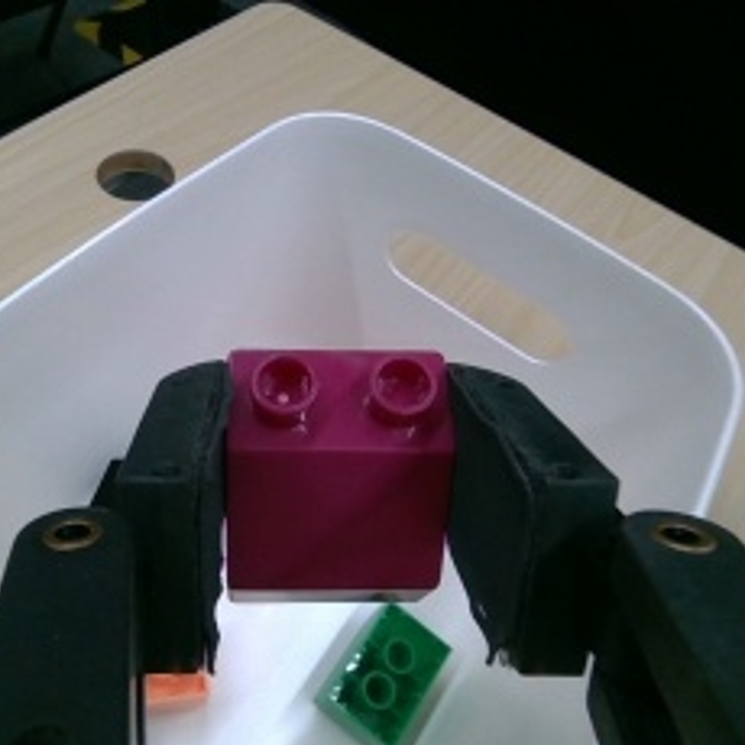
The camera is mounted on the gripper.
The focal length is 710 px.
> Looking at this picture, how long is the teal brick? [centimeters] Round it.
5
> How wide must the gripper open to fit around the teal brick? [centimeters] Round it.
4
